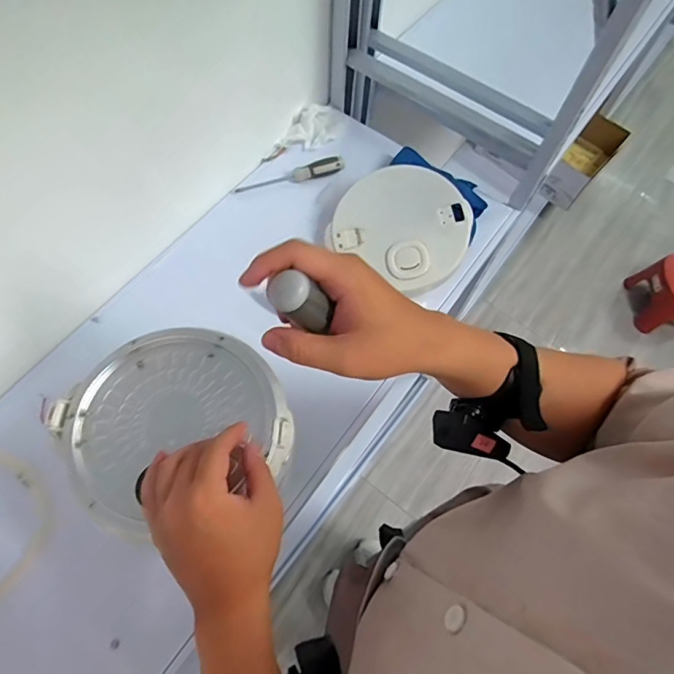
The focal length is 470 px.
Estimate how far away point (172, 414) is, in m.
0.430
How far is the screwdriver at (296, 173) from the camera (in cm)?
79.4
